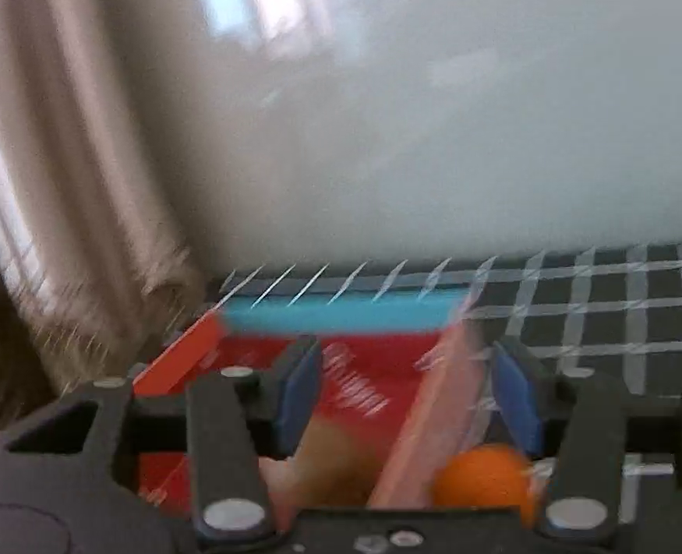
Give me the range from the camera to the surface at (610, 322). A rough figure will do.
13 inches
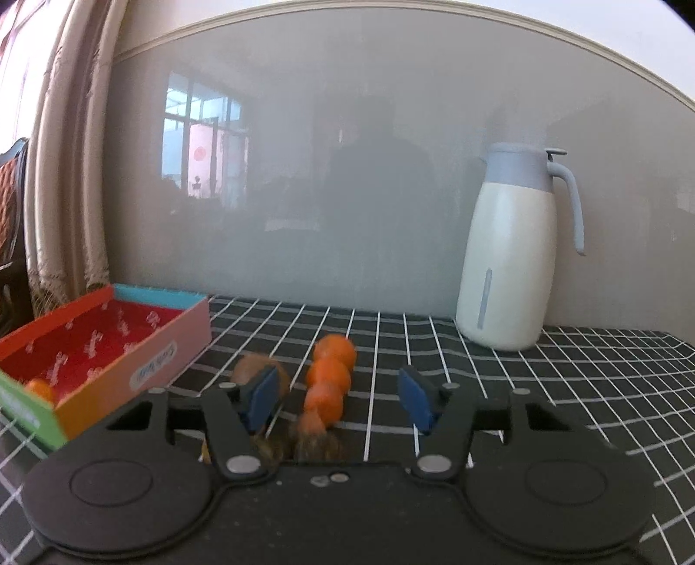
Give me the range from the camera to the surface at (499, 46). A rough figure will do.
15 inches
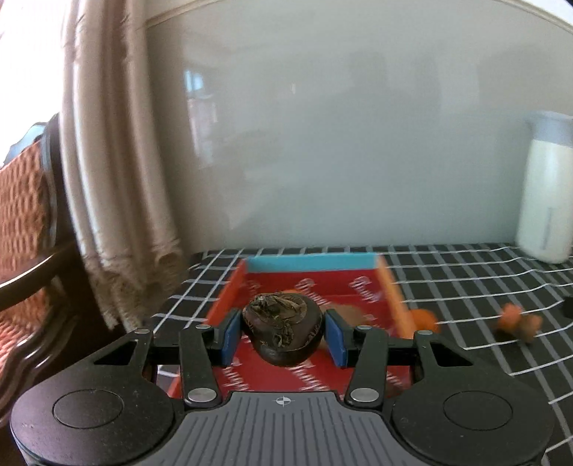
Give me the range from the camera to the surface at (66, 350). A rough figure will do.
17 inches
